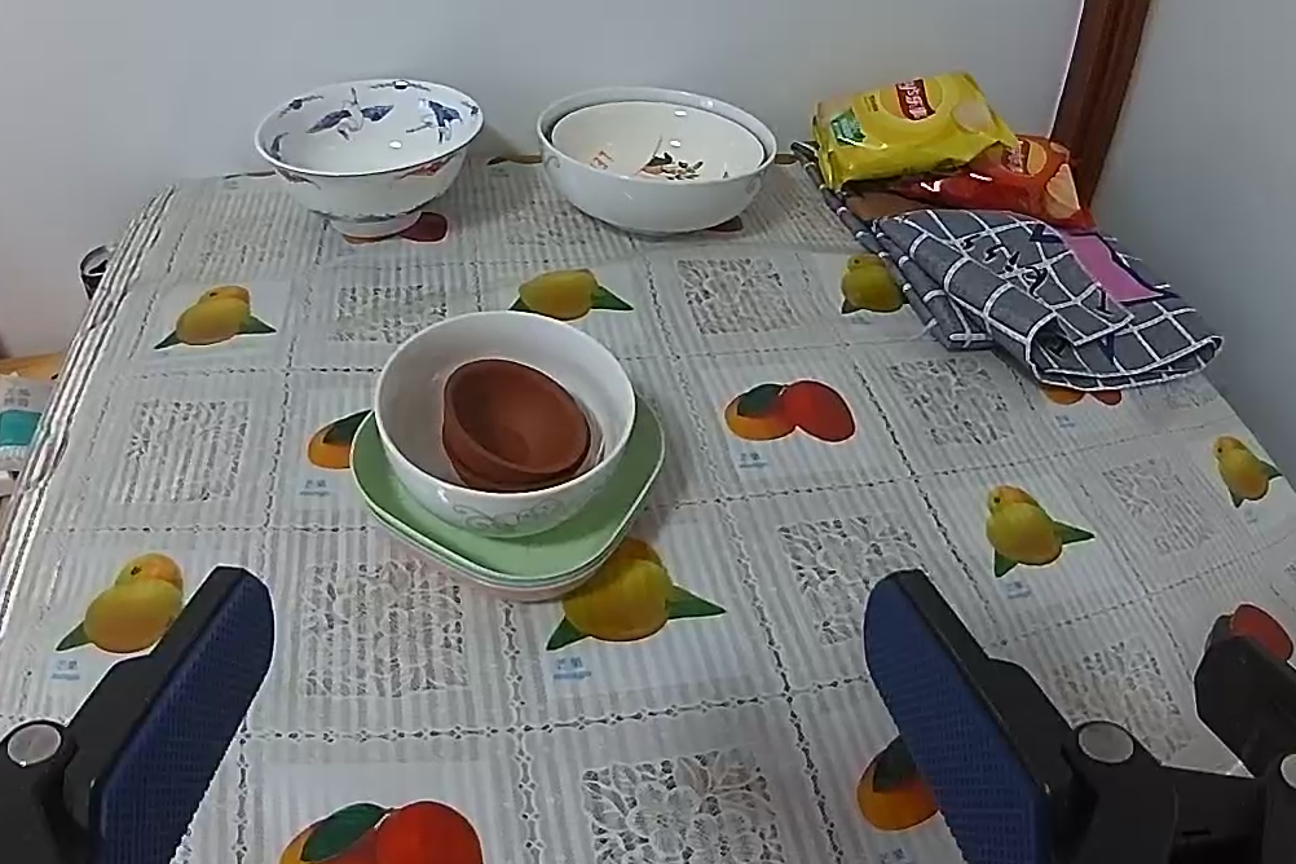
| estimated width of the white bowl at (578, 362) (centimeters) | 12.1 |
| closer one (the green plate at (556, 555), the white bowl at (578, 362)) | green plate |
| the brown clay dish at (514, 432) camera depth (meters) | 0.383 |
